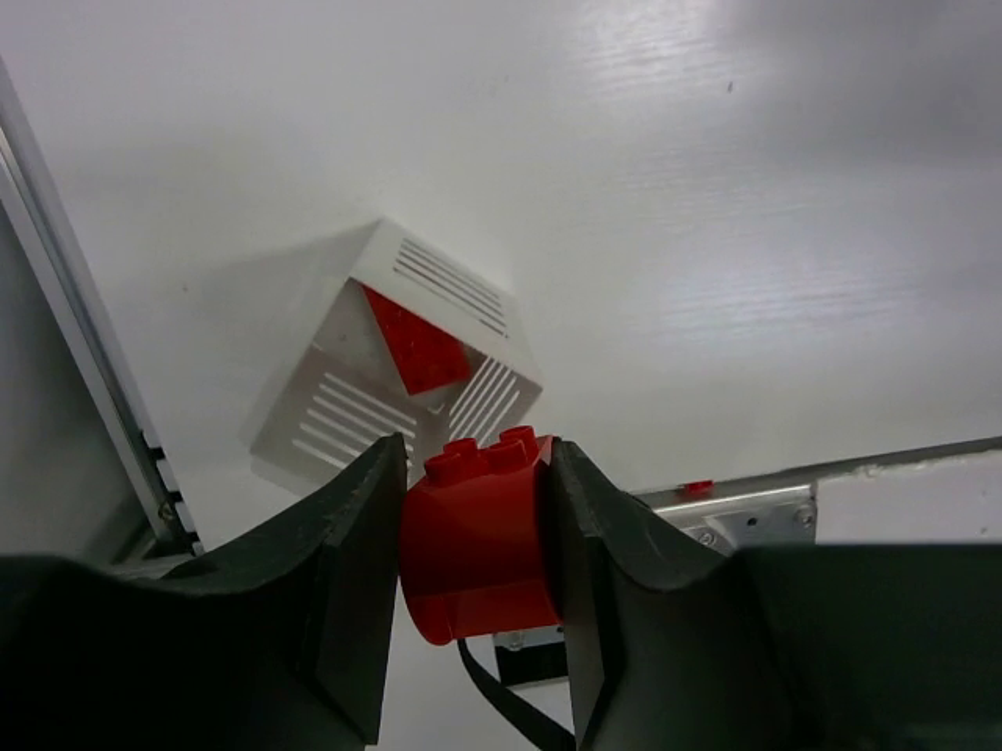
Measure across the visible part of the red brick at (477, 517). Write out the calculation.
True span ≈ 4.3 cm
Edges: (473, 439), (483, 635)
Apparent span = √((483 - 473)² + (635 - 439)²) = 196 px
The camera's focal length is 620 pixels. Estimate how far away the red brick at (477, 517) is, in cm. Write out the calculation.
Depth = focal length · true span / apparent span = 620 · 4.3 / 196 = 13.6 cm
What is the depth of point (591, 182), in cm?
28.4
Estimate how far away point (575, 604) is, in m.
0.09
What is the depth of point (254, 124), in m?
0.26
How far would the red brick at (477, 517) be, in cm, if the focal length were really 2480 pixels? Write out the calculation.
Depth = focal length · true span / apparent span = 2480 · 4.3 / 196 = 54.4 cm
